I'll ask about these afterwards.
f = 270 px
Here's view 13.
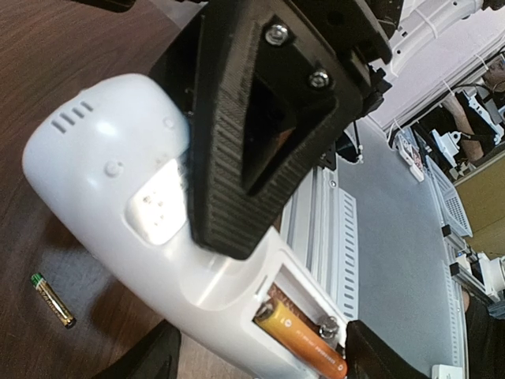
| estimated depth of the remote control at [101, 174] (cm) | 4.8 |
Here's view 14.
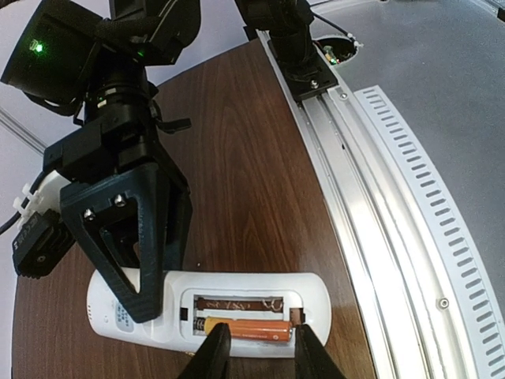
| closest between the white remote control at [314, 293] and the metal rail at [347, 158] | white remote control |
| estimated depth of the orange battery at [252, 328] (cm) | 11.2 |
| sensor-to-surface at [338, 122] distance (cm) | 31.5 |
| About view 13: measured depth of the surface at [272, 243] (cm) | 7.8 |
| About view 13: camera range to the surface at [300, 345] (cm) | 7.6 |
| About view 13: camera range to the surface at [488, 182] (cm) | 193.7 |
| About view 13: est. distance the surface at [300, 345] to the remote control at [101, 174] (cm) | 7.5 |
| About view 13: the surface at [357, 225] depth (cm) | 36.8 |
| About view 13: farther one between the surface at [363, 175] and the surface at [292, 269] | surface at [363, 175] |
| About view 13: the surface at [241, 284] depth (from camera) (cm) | 6.7 |
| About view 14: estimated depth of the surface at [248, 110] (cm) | 38.4 |
